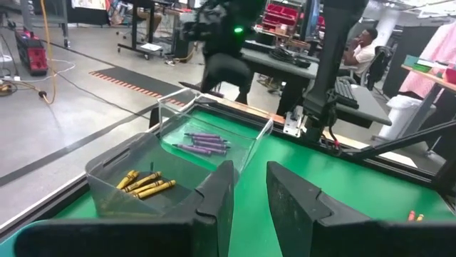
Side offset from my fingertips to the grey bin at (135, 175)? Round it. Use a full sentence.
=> The arm's lateral step to align the jaws with the grey bin at (135, 175) is 18 centimeters left.
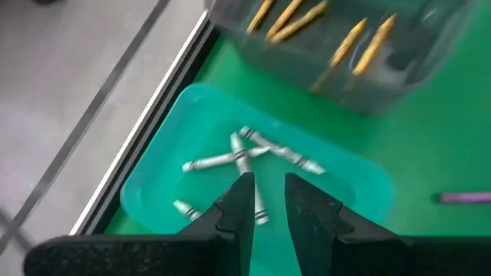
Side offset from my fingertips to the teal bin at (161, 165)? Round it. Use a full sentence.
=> The arm's lateral step to align the jaws with the teal bin at (161, 165) is 10 centimeters left.
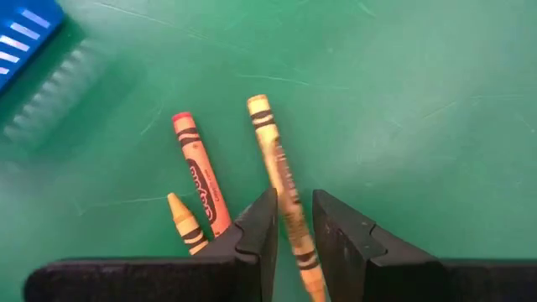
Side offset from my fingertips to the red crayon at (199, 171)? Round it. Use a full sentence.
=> The arm's lateral step to align the jaws with the red crayon at (199, 171) is 4 centimeters left.
